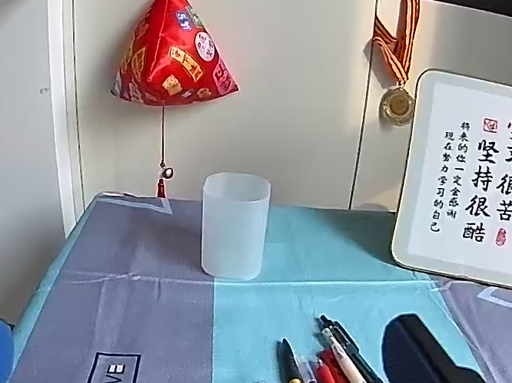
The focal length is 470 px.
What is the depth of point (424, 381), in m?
0.084
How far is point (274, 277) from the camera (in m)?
0.500
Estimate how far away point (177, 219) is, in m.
0.611
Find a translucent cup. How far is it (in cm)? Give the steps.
Position in the image: (237, 249)
Edge pixels: (226, 278), (238, 173)
Size in the image = √((238 − 226)² + (278 − 173)²) = 106 px
Physical size ≈ 11.4 cm
Depth = focal length × physical size / size in the image = 470 × 11.4 / 106 = 50.5 cm
